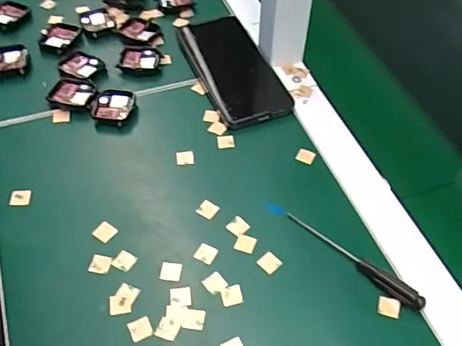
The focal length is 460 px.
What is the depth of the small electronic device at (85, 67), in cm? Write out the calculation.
Edges: (59, 61), (106, 71)
True size ~ 5.1 cm
Apparent size = sqrt((106 - 59)**2 + (71 - 61)**2) = 48 px
Depth = focal length * true size / apparent size = 460 * 5.1 / 48 = 48.9 cm
